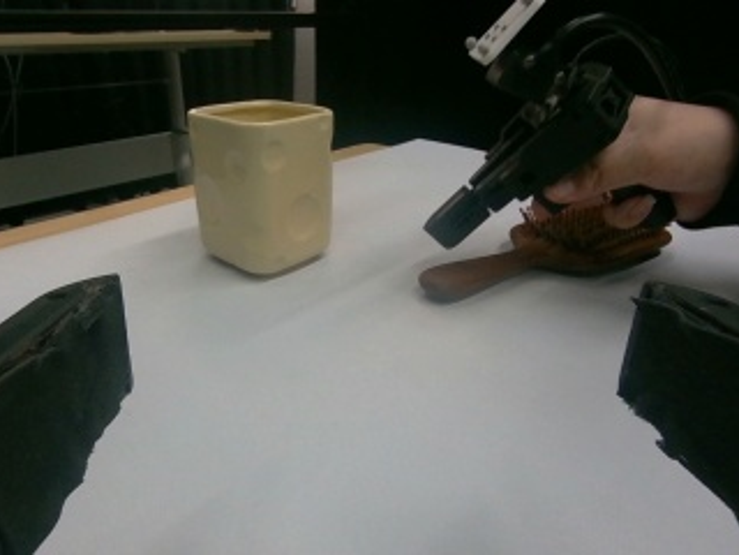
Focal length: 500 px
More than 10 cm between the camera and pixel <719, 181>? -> Yes.
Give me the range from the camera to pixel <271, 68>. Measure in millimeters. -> 2341 mm.
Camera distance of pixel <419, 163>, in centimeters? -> 66.4 cm.
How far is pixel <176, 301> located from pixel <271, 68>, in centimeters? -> 228.1 cm.
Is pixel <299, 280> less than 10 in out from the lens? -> No.
